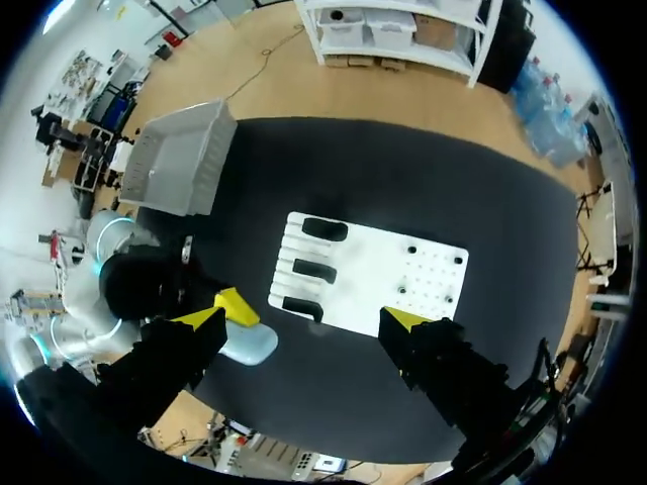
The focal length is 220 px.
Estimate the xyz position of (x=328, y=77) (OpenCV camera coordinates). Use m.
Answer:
(0.124, -1.127, 1.210)

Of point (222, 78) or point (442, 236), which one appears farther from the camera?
point (222, 78)

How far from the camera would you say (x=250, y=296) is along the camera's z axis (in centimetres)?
35.1

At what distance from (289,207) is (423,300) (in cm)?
25.8

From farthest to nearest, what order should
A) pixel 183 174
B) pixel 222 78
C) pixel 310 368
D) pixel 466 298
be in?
1. pixel 222 78
2. pixel 183 174
3. pixel 310 368
4. pixel 466 298

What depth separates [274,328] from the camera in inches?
13.13

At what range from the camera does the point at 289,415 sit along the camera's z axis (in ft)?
1.003

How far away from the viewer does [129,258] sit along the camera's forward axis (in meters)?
0.158

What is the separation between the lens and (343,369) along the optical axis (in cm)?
29.7

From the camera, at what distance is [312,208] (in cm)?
34.0

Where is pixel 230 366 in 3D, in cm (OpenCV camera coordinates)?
(-15.9, 26.0, 34.7)

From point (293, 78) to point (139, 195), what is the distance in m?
1.400

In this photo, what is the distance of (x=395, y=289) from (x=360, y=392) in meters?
0.192

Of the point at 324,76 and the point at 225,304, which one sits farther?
the point at 324,76

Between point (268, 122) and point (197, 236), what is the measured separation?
0.898ft

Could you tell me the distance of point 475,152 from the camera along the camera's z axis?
0.273m

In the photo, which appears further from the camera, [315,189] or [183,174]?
[183,174]

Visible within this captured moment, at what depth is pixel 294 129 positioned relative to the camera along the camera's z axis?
0.366m

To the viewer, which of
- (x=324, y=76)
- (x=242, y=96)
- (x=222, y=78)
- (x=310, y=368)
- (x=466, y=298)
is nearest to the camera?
(x=466, y=298)

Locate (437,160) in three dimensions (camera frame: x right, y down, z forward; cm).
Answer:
(20.9, -12.5, 29.3)

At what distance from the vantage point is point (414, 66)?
3.422 feet

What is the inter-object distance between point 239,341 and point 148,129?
24.96 inches

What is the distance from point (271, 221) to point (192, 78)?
8.289 ft
